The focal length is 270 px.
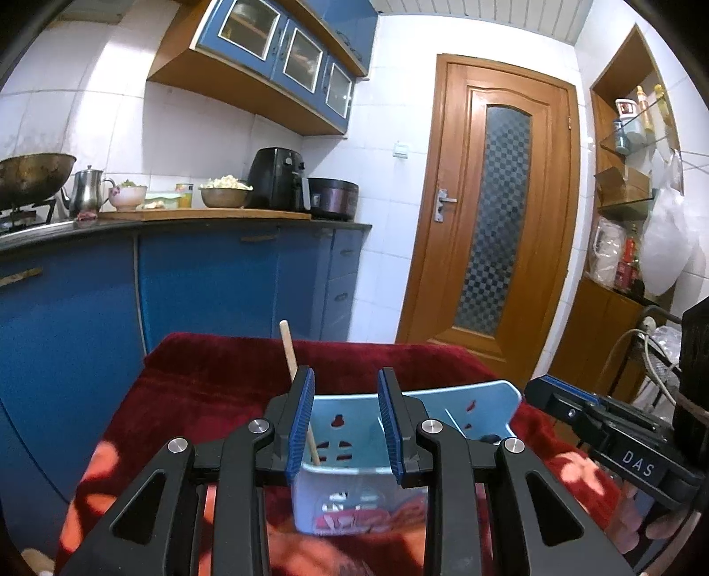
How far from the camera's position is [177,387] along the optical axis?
0.933ft

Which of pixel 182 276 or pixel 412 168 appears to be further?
pixel 412 168

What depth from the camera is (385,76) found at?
120.6 cm

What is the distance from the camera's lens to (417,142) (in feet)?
4.164

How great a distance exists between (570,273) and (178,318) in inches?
65.86

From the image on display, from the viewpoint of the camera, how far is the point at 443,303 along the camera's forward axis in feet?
4.699

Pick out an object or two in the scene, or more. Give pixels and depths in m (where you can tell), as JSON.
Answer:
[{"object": "light blue plastic utensil holder", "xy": [354, 418], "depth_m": 0.186}, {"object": "wooden chopstick", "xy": [290, 350]}, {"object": "wooden door", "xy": [500, 221], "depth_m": 1.218}]

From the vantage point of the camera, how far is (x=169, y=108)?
0.676 m

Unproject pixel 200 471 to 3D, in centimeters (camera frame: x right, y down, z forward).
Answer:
(-4.3, 4.9, 6.0)

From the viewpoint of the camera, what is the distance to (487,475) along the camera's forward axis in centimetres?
6.2

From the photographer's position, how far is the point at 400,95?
1.217 metres

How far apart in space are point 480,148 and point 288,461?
1556mm

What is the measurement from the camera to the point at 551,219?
1.083 metres

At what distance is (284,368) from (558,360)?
4.481ft

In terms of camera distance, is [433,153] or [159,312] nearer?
[159,312]

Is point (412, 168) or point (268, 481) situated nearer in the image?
point (268, 481)

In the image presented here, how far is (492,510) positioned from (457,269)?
4.707 feet

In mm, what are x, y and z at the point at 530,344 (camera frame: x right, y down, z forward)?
(1014, 225, 1270)
